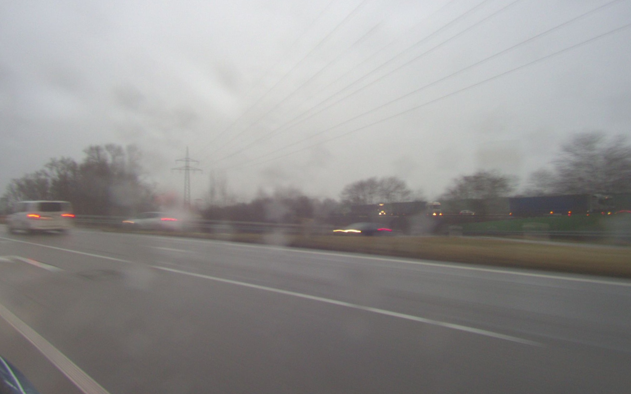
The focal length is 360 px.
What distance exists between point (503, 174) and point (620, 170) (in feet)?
78.3

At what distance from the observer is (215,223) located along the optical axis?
36.0 metres

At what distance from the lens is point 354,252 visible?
35.8 ft

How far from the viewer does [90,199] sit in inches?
1729

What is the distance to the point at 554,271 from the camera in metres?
7.73

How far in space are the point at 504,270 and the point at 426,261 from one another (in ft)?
5.89

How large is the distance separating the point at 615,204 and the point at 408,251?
27234 mm

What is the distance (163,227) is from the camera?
28214mm

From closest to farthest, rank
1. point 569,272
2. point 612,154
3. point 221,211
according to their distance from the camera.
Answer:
point 569,272 → point 612,154 → point 221,211

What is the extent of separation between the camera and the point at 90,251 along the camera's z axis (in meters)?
12.4

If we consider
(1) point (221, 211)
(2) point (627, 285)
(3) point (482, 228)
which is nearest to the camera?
(2) point (627, 285)

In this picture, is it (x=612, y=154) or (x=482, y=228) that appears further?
(x=482, y=228)

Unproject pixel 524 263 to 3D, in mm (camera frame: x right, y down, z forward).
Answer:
(4803, 1482, 8522)

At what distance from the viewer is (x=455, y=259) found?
919 cm

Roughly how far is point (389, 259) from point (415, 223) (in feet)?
237

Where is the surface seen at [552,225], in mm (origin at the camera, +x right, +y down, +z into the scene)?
(19224, 2290, 30208)

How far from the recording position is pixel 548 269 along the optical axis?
7.84 m

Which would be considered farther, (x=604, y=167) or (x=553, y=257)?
(x=604, y=167)

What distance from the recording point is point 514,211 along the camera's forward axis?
72.3 metres

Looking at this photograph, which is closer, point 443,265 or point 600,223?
point 443,265

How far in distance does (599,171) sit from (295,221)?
26317 millimetres

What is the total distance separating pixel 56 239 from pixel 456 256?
62.0ft

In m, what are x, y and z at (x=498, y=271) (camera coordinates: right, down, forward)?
(4.08, 1.62, 8.25)
